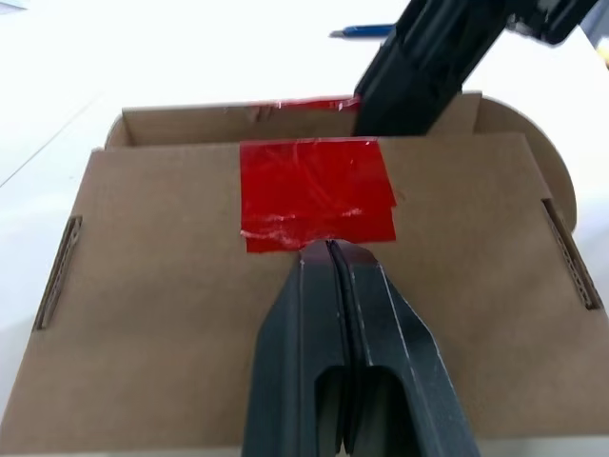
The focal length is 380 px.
Between point [422, 199] and point [473, 361], which is further from where the shot was taken?
Answer: It would be point [422, 199].
Please identify which of point [347, 48] and point [80, 293] is nearest the camera.
Answer: Point [80, 293] is nearer the lens.
What's the z-distance of point [430, 31] from the camera, in inches? Roughly is fine.
Answer: 5 inches.
